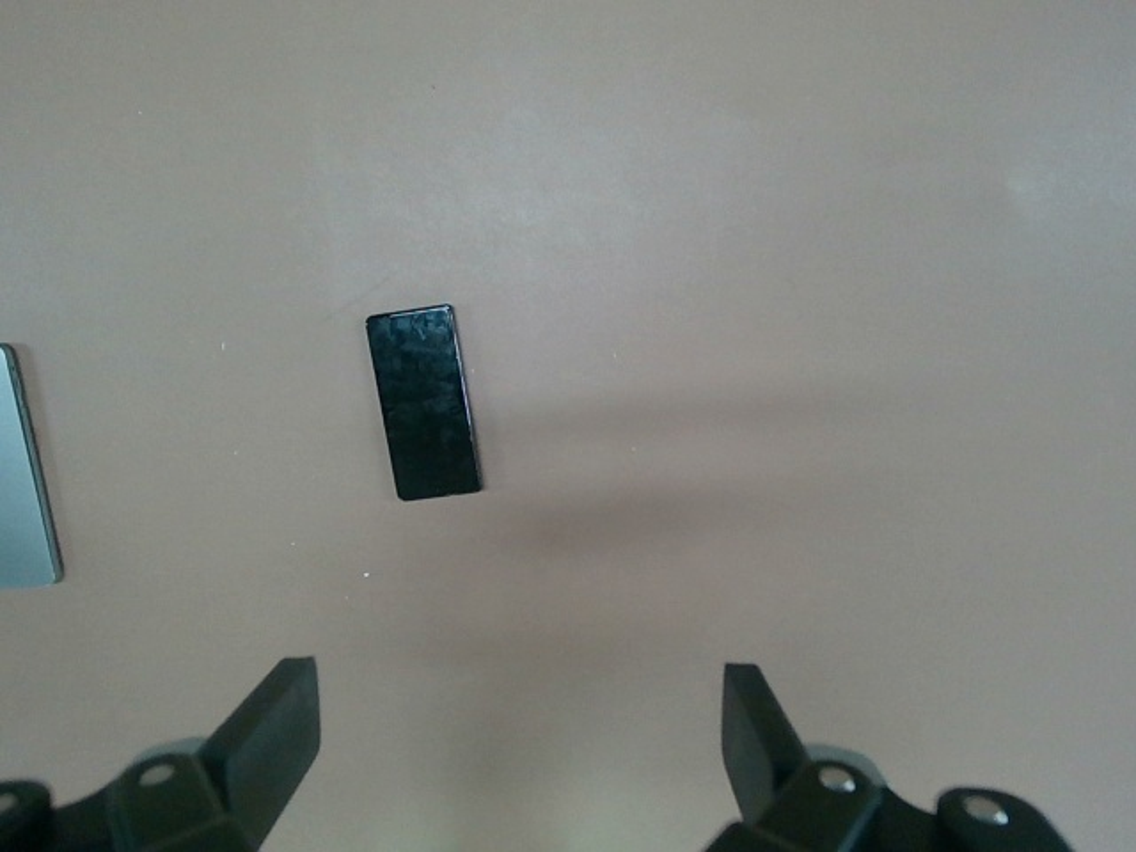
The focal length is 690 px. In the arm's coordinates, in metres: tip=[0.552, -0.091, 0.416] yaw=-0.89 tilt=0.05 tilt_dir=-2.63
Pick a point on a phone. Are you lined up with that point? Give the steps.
Phone: pixel (428, 421)
Going straight down, the gripper lands at: (558, 417)
Gap right in the image ≈ -0.108 m
Gap up in the image ≈ -0.001 m
Image right, in the arm's axes = (cos(yaw), sin(yaw)) = (cos(-0.89), sin(-0.89)) = (0.629, -0.777)
Image up, in the arm's axes = (-sin(yaw), cos(yaw)) = (0.777, 0.629)
Move = gap right × image right + gap up × image up = -0.108 × (0.629, -0.777) + (-0.001) × (0.777, 0.629) = (-0.069, 0.083) m
New position = tip + move = (0.552, -0.091) + (-0.069, 0.083) = (0.483, -0.008) m
Distance to move = √((-0.069)² + 0.083²) = 0.108 m
Lined up (within 0.02 m)? 0.108 ≥ 0.02, so no
